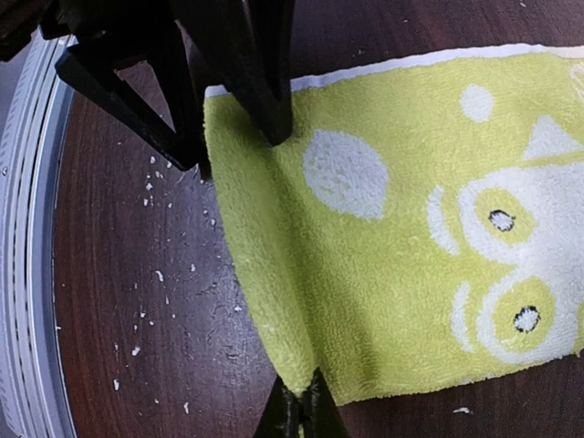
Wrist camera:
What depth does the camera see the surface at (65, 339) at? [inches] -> 6.4 in
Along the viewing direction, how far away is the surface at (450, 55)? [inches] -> 4.3 in
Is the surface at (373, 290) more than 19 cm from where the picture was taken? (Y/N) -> N
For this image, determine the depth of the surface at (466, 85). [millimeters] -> 105 mm
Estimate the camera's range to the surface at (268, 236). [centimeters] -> 10.3 cm
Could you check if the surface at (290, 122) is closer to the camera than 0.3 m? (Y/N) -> Y
